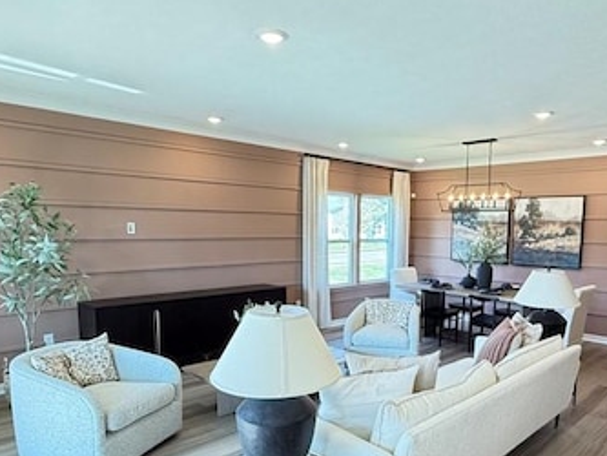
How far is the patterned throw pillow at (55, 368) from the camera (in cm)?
306.4
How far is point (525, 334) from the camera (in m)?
3.608
